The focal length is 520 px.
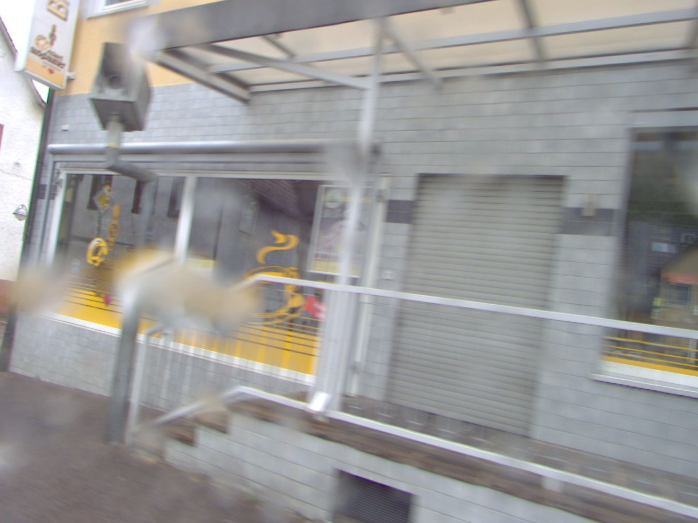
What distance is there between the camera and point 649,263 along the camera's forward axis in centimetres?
854

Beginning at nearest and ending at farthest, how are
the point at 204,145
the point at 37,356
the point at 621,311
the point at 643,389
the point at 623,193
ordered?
the point at 643,389 → the point at 623,193 → the point at 621,311 → the point at 204,145 → the point at 37,356

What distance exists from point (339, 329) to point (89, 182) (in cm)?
570

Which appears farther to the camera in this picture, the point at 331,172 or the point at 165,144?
the point at 165,144

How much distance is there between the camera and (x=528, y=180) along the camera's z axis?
15.1ft

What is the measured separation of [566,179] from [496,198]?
558mm

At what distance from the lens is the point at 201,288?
593 centimetres

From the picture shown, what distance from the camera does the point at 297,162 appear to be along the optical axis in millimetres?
5267

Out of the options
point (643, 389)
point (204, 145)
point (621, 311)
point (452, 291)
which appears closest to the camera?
point (643, 389)

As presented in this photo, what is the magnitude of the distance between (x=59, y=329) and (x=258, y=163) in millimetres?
3654

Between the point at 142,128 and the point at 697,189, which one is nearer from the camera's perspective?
the point at 142,128

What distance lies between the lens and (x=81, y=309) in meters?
6.68

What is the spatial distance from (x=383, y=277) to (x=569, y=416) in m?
1.88

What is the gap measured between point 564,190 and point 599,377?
57.1 inches

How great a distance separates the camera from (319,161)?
5.19 meters

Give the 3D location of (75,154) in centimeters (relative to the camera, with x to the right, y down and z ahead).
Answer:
(-362, -137, 676)

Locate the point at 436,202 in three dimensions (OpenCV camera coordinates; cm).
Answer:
(78, -51, 490)

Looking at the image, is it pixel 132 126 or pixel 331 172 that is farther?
pixel 331 172

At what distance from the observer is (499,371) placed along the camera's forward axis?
4.46 metres

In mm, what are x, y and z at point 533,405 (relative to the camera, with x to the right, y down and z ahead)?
(1472, 1118, 4284)

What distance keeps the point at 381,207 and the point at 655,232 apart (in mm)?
4534

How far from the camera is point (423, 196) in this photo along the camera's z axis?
495 centimetres

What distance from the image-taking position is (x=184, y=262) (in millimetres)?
6020
